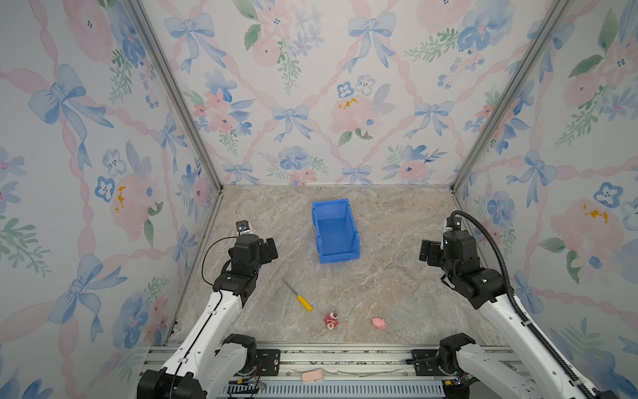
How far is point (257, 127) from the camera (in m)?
1.015
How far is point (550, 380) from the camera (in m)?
0.407
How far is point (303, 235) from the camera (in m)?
1.051
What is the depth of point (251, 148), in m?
1.095
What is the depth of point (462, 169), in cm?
116.5
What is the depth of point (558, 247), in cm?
71.1
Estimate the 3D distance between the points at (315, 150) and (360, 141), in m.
0.200
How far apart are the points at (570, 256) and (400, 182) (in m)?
0.698
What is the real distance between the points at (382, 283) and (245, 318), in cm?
50.0
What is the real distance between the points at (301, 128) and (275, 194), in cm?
33.9
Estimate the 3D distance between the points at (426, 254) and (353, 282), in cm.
30.9
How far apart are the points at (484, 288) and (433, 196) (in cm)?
74.4
